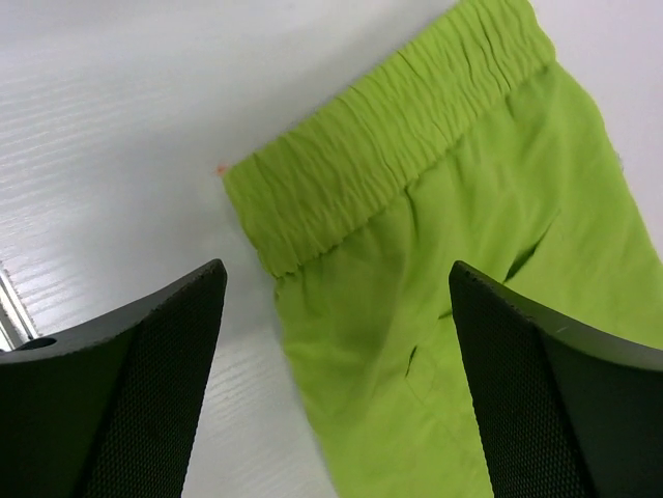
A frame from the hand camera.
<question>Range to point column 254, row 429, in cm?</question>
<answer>about 19 centimeters</answer>
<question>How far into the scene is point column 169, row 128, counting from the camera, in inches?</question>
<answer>about 7 inches</answer>
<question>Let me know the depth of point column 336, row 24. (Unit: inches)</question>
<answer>about 8 inches</answer>
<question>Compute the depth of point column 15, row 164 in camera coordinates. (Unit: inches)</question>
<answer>about 6 inches</answer>
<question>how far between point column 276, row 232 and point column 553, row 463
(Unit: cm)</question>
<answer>about 12 centimeters</answer>
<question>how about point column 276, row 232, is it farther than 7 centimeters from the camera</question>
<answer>yes</answer>
